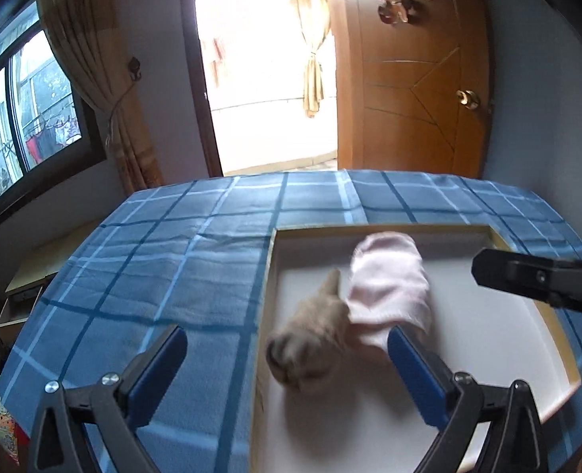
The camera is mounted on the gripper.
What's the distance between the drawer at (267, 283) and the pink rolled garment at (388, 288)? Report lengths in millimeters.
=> 109 millimeters
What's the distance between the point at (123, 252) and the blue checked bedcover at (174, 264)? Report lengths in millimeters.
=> 118 millimeters
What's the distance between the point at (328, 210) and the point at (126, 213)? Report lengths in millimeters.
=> 409 millimeters
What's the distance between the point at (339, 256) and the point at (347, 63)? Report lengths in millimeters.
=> 1355 millimeters
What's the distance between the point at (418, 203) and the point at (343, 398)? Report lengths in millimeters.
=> 345 millimeters
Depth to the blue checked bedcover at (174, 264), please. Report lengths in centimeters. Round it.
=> 29 centimeters
